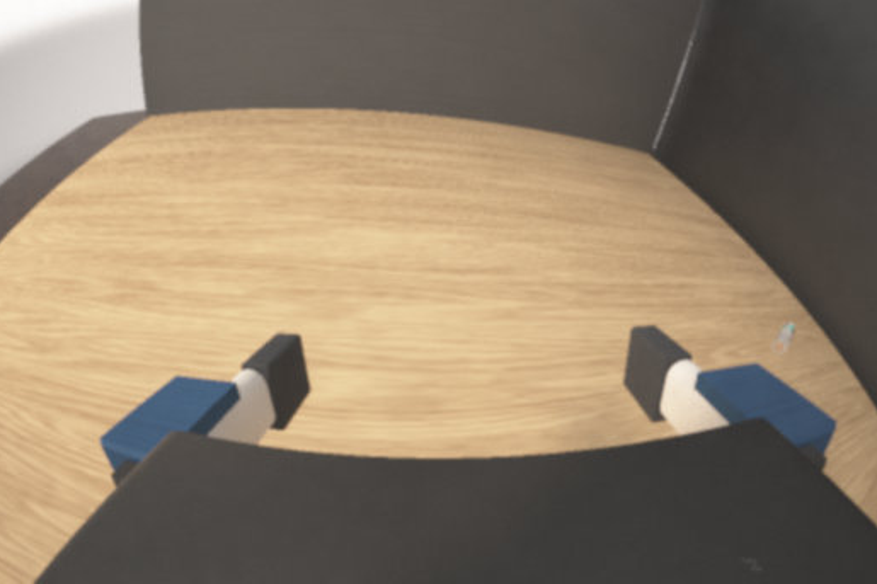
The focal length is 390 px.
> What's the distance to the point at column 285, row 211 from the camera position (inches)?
15
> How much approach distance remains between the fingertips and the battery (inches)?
8
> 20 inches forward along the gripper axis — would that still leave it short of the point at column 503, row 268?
No
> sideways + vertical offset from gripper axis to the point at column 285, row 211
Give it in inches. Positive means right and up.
[-8, +1]
